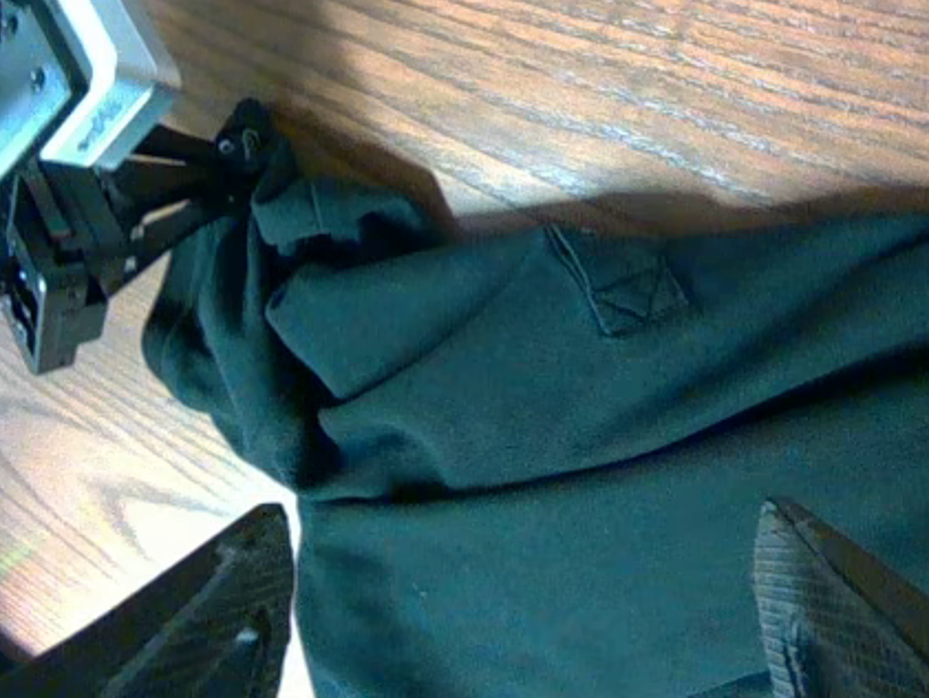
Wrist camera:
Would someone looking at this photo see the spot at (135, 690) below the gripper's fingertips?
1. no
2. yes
2. yes

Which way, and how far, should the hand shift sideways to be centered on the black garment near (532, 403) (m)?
Right by 0.004 metres

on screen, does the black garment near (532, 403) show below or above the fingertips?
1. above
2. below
1. above

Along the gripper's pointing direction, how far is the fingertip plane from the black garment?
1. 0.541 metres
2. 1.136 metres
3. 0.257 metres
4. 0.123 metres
4. 0.123 metres

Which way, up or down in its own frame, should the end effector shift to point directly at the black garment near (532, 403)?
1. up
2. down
2. down

